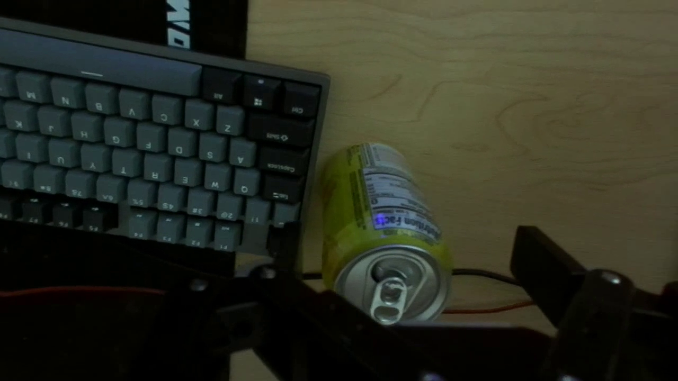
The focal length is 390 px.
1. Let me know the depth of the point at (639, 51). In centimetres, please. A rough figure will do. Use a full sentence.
Looking through the camera, the point at (639, 51) is about 26 centimetres away.
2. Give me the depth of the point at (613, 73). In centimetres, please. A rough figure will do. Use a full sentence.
The camera's distance to the point at (613, 73) comes out to 26 centimetres.
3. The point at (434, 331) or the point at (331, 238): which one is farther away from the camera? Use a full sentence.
Of the point at (434, 331) and the point at (331, 238), the more distant from the viewpoint is the point at (331, 238).
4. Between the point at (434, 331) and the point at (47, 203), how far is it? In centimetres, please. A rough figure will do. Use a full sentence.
From the point at (47, 203) to the point at (434, 331) it is 28 centimetres.
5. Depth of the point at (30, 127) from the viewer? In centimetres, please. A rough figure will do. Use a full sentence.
The camera's distance to the point at (30, 127) comes out to 24 centimetres.
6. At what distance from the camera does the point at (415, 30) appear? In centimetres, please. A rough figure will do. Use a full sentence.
The point at (415, 30) appears at a camera distance of 25 centimetres.
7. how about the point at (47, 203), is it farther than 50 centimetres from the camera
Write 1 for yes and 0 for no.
0
